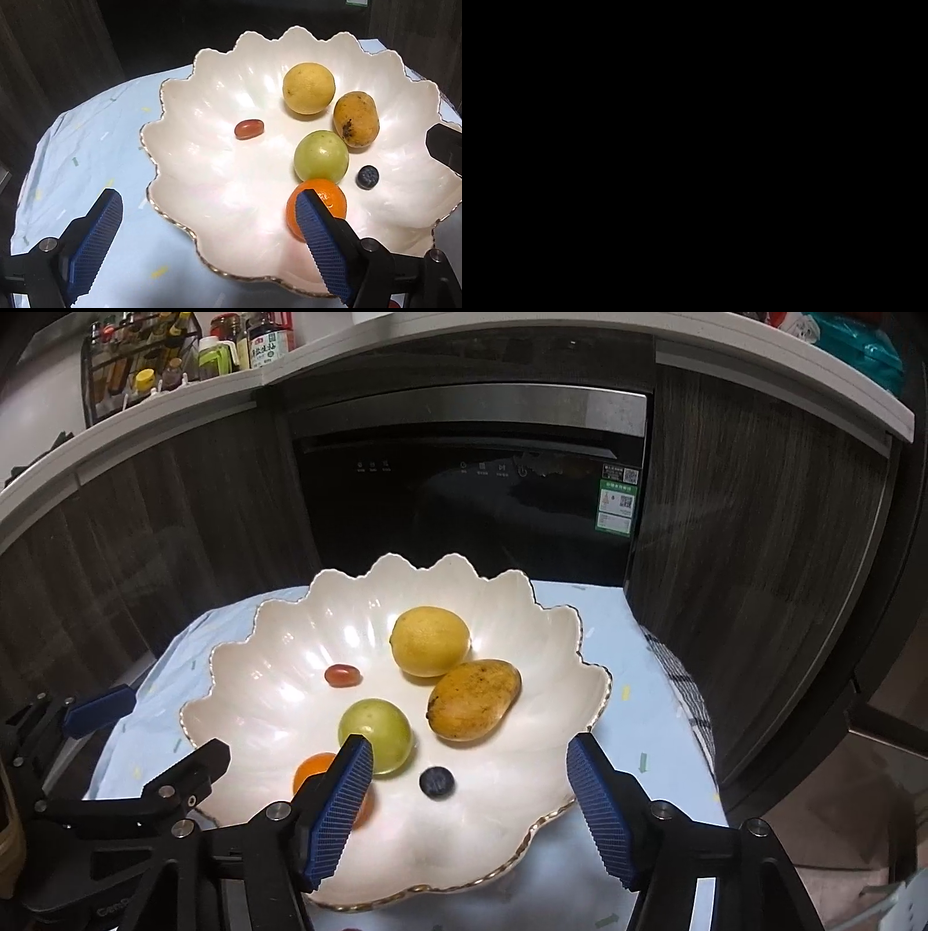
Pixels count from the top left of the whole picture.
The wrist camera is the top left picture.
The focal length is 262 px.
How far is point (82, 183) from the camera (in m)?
0.258
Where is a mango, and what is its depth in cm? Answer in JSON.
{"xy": [355, 119], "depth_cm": 21.1}
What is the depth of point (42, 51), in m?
0.453
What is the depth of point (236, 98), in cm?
28.6
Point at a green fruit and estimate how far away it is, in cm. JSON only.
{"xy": [321, 155], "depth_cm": 18.6}
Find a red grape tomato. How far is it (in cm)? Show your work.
Location: (248, 128)
Edge pixels: (234, 133), (263, 125)
Size in pixels = √((263 − 234)² + (133 − 125)²) = 30 px
Physical size ≈ 3.1 cm
Depth = focal length × physical size ÷ size in pixels = 262 × 3.1 ÷ 30 = 27.1 cm
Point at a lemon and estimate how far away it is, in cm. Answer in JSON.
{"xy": [308, 88], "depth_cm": 23.8}
